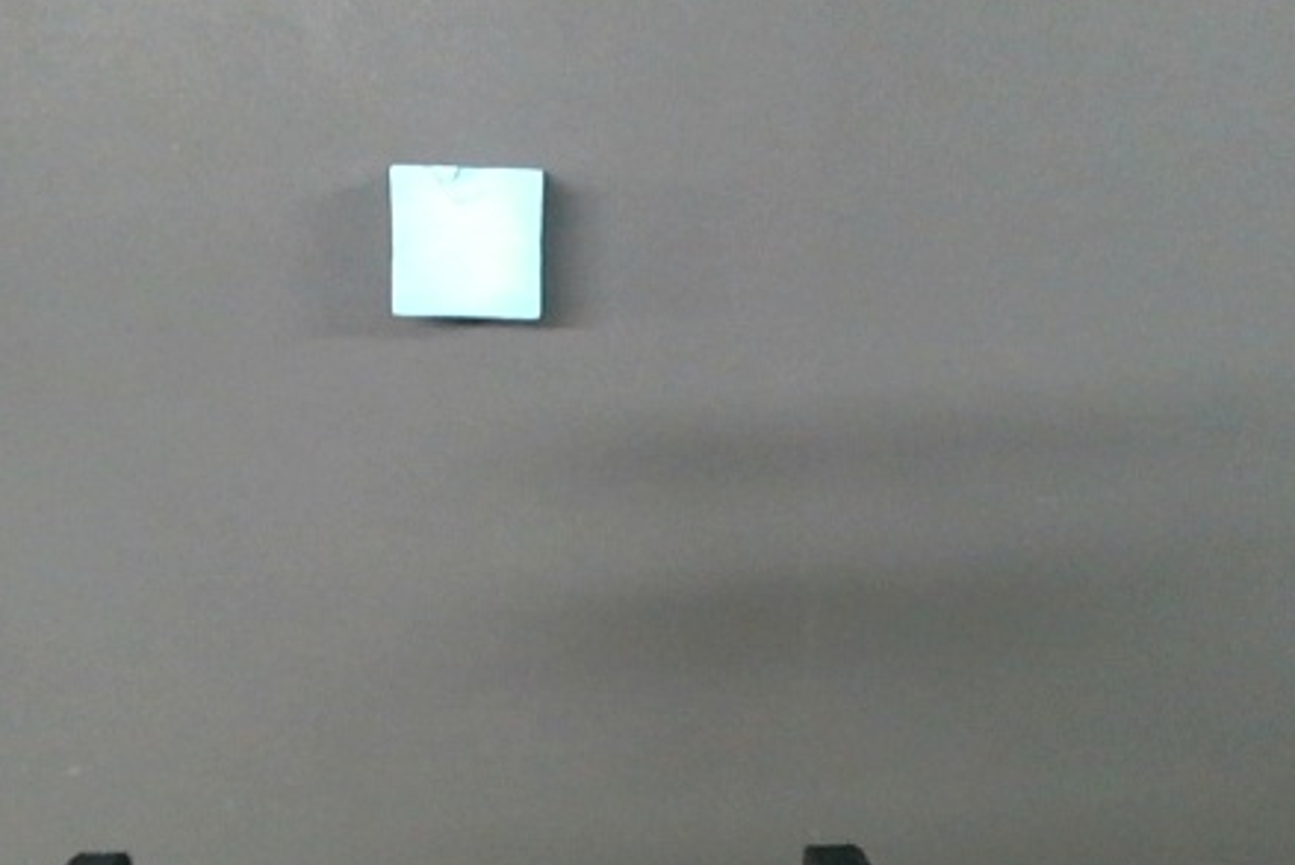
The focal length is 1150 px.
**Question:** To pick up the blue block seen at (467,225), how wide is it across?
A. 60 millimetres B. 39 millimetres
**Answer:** A

